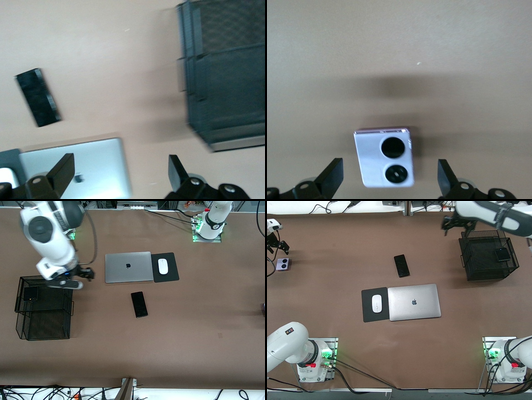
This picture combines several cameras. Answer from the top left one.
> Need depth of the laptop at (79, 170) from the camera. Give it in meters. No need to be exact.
Looks like 0.49 m.
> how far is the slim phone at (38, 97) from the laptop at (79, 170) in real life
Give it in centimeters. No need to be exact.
Close to 25 cm.
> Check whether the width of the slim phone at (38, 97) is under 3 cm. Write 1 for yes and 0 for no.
0
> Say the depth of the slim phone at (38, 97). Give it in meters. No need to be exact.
It's 0.45 m away.
